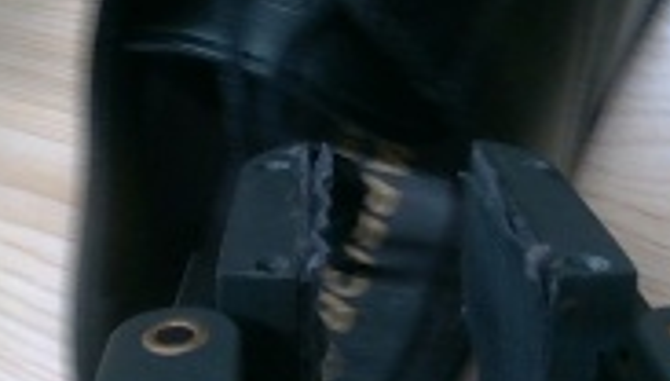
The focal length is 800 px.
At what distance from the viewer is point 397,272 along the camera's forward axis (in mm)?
132

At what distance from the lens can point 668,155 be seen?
188 millimetres

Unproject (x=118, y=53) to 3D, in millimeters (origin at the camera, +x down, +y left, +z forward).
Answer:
(-21, 34, 123)

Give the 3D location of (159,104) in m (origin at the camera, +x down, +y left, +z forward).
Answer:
(-0.014, 0.028, 0.125)

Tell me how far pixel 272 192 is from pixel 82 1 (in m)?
0.189

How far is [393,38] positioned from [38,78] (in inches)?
6.94

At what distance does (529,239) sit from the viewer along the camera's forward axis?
80 millimetres

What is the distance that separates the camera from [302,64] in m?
0.119

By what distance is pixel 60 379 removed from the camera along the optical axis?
26.4cm

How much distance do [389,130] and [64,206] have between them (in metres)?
0.165

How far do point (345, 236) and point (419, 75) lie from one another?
0.029 metres

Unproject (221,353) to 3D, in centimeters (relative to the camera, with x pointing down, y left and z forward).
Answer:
(1.4, 1.0, 7.0)

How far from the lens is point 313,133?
0.406ft

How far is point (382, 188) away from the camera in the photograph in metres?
0.131

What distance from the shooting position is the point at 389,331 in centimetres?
13.6

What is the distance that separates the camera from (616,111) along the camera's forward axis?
192 millimetres

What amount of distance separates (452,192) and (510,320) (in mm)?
48
